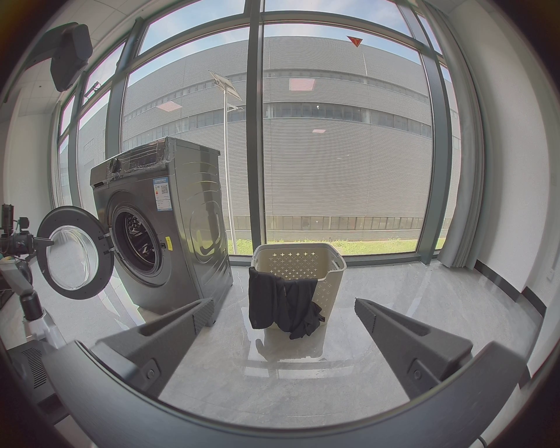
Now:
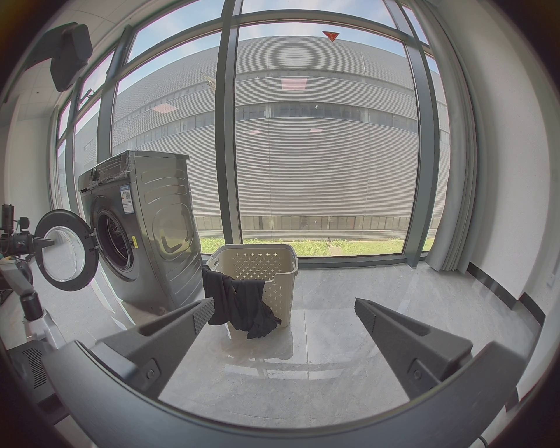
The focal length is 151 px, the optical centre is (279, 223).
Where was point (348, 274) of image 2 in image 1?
[370, 272]
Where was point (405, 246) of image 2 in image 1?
[419, 244]
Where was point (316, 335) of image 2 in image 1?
[354, 330]
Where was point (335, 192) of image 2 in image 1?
[359, 193]
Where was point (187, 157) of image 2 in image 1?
[218, 153]
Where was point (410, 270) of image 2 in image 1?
[425, 267]
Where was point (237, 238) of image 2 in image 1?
[263, 238]
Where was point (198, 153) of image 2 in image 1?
[223, 149]
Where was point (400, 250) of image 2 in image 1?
[412, 249]
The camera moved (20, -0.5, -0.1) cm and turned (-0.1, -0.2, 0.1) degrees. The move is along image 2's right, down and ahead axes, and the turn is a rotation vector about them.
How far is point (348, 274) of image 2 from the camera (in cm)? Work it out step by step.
Same point in image 1: (370, 272)
Lens distortion: too large to triangulate
Depth: about 105.4 cm
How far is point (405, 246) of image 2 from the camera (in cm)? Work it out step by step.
Same point in image 1: (419, 244)
Lens distortion: too large to triangulate
Depth: about 112.9 cm
